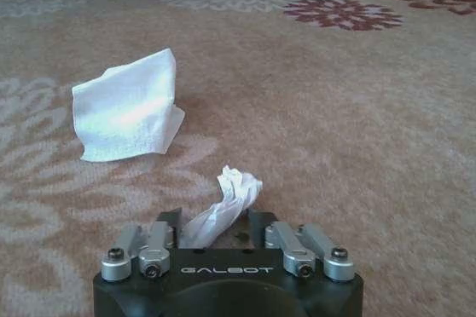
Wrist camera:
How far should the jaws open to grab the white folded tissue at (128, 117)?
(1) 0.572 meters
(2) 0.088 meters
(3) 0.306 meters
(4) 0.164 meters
2
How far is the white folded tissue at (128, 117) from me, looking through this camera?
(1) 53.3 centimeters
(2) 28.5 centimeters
2
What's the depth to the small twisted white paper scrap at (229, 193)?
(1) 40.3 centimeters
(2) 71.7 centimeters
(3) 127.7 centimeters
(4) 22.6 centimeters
4
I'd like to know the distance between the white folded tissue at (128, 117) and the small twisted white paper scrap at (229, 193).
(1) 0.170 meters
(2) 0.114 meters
2
